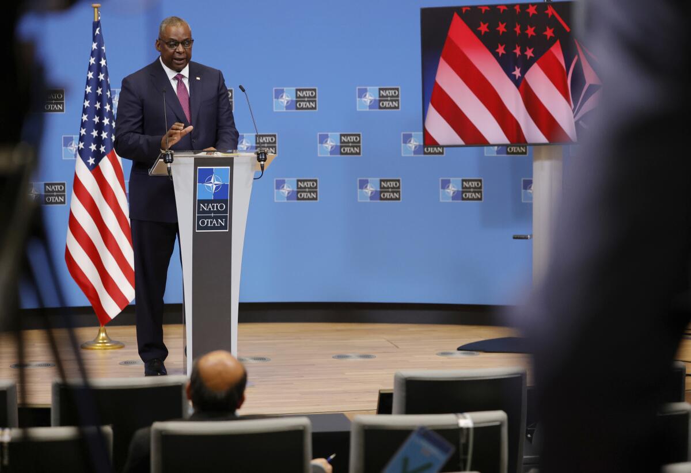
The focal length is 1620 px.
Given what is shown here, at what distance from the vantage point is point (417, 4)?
12758mm

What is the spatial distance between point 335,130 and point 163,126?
5.24 meters

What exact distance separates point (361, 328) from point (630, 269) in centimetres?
1184

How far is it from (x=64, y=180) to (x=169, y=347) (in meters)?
2.45

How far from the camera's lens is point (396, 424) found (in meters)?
3.75

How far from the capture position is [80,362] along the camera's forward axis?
672 millimetres

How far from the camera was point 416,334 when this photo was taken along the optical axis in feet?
38.7

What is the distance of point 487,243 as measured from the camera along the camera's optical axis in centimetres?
1282

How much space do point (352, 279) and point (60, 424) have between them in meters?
11.3

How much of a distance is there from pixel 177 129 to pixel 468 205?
20.3ft

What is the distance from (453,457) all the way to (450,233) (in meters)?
8.89

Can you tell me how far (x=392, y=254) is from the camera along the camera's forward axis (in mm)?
12992

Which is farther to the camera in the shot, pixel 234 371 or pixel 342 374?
pixel 342 374

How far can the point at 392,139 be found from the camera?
42.1 feet

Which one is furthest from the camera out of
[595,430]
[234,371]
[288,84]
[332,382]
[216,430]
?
[288,84]

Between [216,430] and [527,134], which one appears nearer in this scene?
[216,430]

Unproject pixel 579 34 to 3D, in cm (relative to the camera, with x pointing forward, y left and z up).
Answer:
(71, -10, 9)

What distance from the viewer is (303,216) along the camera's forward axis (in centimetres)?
1299

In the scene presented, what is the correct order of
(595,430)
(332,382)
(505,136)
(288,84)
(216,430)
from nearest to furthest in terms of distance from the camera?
1. (595,430)
2. (216,430)
3. (332,382)
4. (505,136)
5. (288,84)

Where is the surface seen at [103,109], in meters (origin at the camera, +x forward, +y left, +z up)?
(10.90, 1.63, 0.86)

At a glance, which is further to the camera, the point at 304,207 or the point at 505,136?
the point at 304,207

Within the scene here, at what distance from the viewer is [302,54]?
12.8m

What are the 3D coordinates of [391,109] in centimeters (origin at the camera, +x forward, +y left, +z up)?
(1279, -36, 100)
